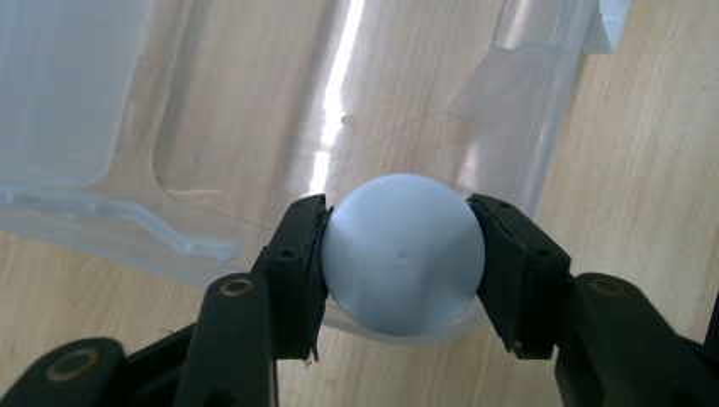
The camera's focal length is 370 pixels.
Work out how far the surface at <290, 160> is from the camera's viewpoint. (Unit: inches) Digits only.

8.4

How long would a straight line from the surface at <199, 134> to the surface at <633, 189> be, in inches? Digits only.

9.8

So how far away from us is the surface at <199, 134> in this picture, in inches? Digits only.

8.5

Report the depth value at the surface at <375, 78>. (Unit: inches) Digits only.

8.3

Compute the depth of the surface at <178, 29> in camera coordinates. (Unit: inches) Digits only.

8.5

